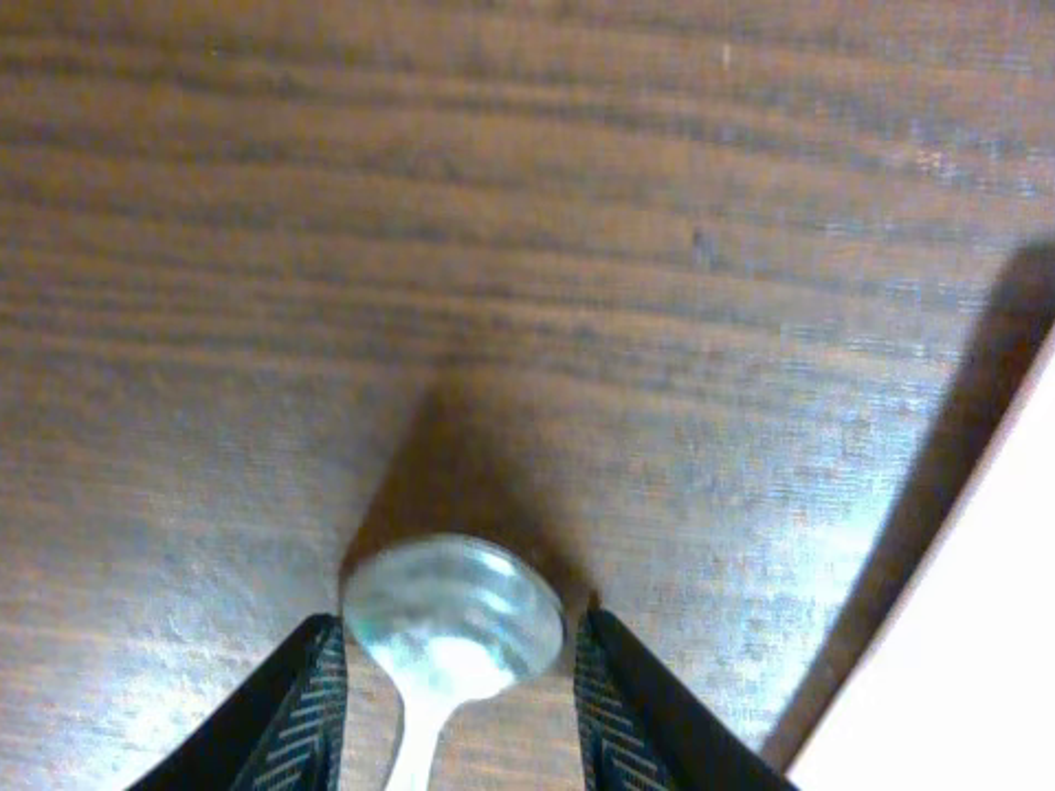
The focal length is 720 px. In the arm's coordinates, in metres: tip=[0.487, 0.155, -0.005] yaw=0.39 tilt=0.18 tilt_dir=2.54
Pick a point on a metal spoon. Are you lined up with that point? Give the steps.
Metal spoon: at (451, 611)
Where the gripper would land: (459, 640)
Gap right in the picture ≈ -0.001 m
Gap up in the picture ≈ 0.005 m
Picture right, in the arm's axes = (cos(yaw), sin(yaw)) = (cos(0.39), sin(0.39)) = (0.925, 0.380)
Picture up, in the arm's axes = (-sin(yaw), cos(yaw)) = (-0.380, 0.925)
Move = gap right × picture right + gap up × picture up = -0.001 × (0.925, 0.380) + 0.005 × (-0.380, 0.925) = (-0.003, 0.004) m
Goal = tip + move = (0.487, 0.155) + (-0.003, 0.004) = (0.484, 0.159) m
Length of the move = √((-0.003)² + 0.004²) = 0.005 m
Lined up (within 0.02 m)? 0.005 < 0.02, so yes
